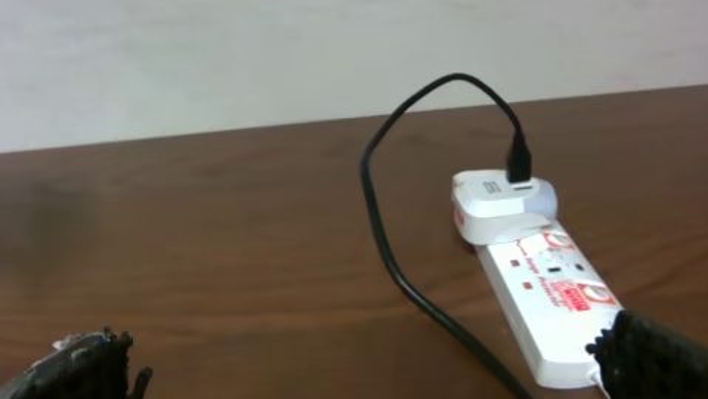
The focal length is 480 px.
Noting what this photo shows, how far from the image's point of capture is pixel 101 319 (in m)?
0.34

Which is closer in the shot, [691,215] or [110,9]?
[691,215]

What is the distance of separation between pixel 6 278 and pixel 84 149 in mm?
249

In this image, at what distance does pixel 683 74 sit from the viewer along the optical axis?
1.994 feet

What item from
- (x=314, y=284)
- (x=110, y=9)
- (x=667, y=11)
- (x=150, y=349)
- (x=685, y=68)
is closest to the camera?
(x=150, y=349)

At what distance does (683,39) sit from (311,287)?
21.92 inches

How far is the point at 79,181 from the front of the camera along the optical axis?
530 mm

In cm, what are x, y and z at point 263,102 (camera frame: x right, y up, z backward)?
(-11.2, 12.1, -59.6)

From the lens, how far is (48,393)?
0.249ft

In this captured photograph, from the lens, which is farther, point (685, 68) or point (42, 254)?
point (685, 68)

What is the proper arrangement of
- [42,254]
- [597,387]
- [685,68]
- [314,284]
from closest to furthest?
[597,387]
[314,284]
[42,254]
[685,68]

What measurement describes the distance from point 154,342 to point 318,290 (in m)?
0.12

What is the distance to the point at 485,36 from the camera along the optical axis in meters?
0.57

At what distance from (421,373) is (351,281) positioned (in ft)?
0.31

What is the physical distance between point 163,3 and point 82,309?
34.6cm

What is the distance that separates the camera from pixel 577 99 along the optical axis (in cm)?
60.7

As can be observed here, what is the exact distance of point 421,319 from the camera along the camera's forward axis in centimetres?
31.8

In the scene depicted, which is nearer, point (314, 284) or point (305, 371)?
point (305, 371)

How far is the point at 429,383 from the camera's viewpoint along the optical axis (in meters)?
0.28

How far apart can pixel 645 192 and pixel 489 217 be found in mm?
180

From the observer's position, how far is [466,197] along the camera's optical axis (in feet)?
1.17

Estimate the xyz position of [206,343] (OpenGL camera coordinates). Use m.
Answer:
(-0.097, -0.095, -0.316)

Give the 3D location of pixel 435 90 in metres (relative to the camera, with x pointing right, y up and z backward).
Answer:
(0.102, 0.136, -0.602)
